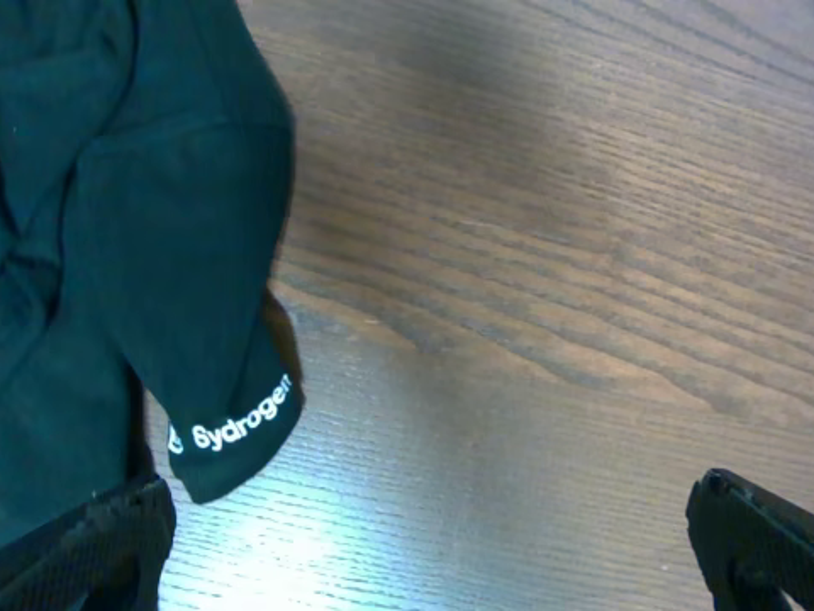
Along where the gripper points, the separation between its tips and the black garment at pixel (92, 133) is 0.181 meters.
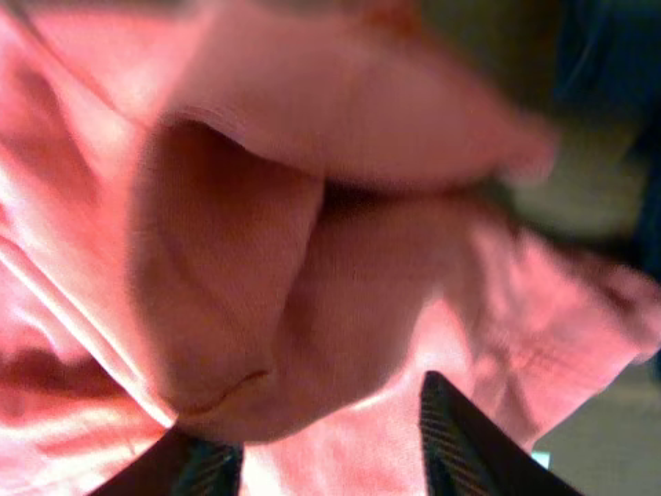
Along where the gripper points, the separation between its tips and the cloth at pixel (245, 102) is 0.072 meters.
